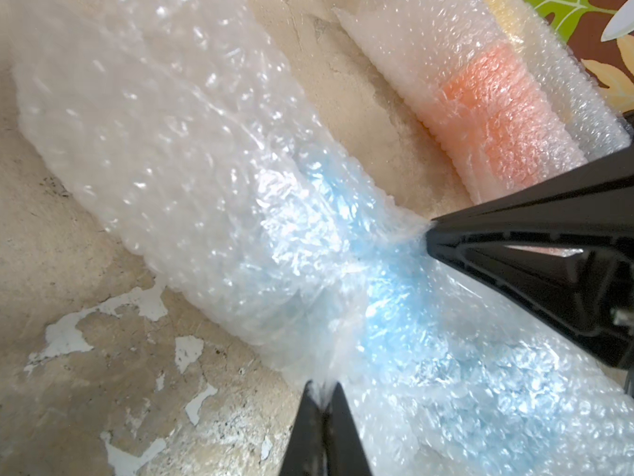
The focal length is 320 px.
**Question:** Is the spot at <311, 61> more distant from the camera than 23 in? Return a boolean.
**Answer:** false

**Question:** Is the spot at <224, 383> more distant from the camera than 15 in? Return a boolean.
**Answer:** false

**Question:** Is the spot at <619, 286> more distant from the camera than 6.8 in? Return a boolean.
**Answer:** false

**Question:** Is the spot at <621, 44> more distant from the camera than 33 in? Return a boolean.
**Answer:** false

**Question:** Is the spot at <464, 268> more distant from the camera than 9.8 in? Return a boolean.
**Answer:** false

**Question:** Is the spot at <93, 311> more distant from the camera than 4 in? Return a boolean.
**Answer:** true

